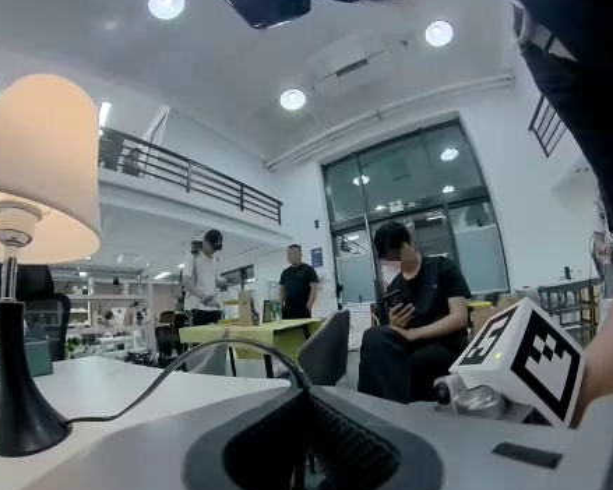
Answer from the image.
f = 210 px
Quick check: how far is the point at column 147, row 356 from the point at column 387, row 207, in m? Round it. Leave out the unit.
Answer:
4.91
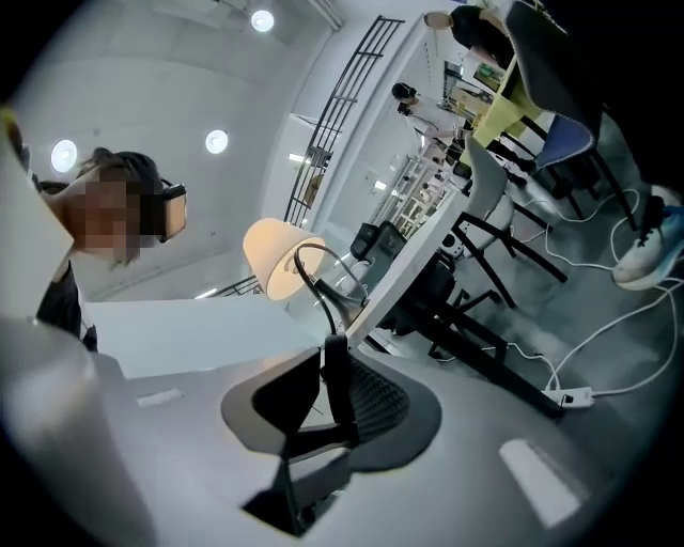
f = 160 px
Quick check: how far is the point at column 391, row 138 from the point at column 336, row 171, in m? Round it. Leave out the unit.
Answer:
1.80
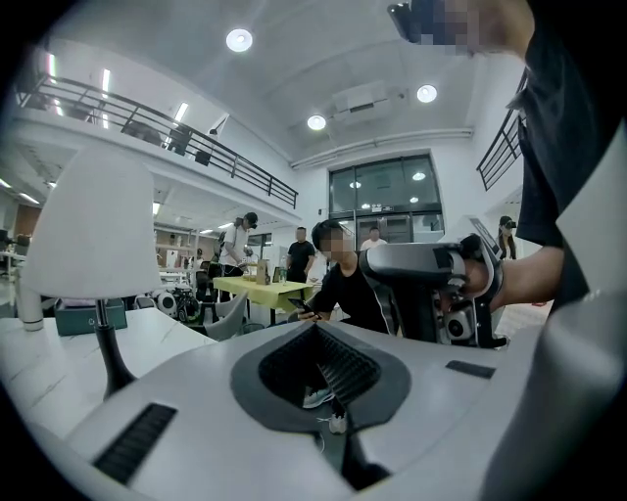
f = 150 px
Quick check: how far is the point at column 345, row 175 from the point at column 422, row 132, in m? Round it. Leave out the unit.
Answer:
2.87
